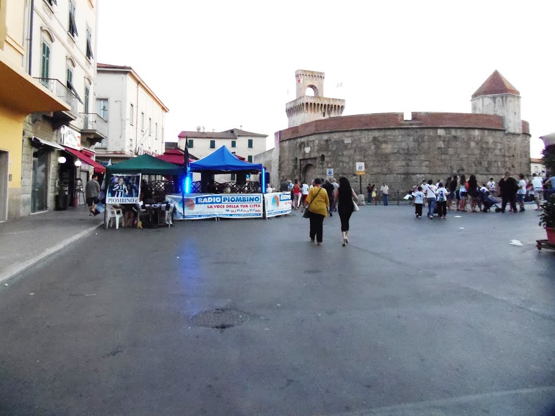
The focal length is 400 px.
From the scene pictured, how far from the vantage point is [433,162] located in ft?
101

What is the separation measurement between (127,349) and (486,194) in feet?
60.0

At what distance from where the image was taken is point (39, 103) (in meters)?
12.7

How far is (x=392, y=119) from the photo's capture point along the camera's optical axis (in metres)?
31.2

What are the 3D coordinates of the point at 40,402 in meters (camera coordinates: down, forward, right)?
(1.25, 2.54, -1.52)

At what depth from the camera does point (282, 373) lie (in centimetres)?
293

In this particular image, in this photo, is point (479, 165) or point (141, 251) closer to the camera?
point (141, 251)

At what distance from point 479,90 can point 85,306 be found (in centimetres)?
3594

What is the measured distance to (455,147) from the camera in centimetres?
3056

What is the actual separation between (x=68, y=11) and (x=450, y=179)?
65.3ft

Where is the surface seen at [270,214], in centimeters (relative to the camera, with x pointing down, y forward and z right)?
(26, 1659, -31)

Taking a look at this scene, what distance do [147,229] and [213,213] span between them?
3728 mm

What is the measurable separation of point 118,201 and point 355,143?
2297cm

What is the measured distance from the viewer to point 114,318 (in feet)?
13.6

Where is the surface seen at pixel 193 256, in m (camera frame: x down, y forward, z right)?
(0.95, 7.76, -1.65)

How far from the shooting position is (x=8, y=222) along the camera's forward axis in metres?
12.3

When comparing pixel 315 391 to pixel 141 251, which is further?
pixel 141 251

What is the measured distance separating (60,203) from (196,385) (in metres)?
17.9

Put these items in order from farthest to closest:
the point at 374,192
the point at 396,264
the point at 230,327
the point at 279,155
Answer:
1. the point at 279,155
2. the point at 374,192
3. the point at 396,264
4. the point at 230,327

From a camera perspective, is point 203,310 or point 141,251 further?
point 141,251

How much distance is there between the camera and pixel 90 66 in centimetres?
2177

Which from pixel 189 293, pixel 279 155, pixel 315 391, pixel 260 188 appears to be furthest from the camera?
pixel 279 155

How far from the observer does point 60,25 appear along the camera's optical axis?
17031 millimetres
